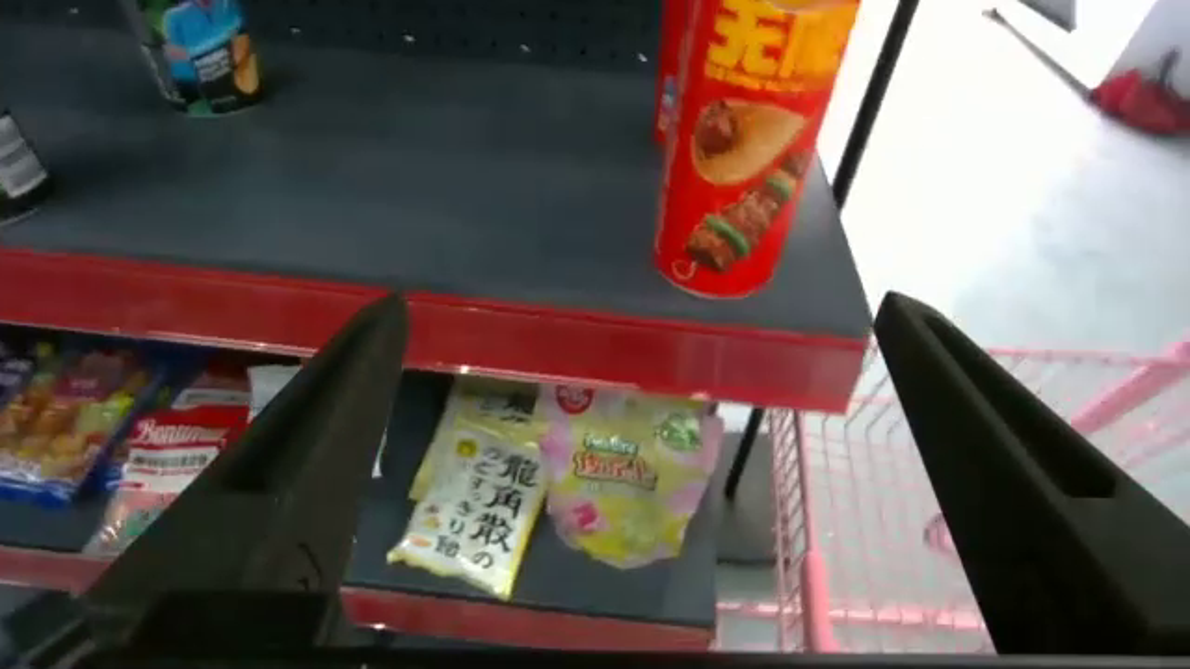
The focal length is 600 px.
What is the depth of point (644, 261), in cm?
32.4
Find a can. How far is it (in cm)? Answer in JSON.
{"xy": [763, 56], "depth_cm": 21.9}
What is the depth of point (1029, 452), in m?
0.088
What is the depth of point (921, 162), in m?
2.274
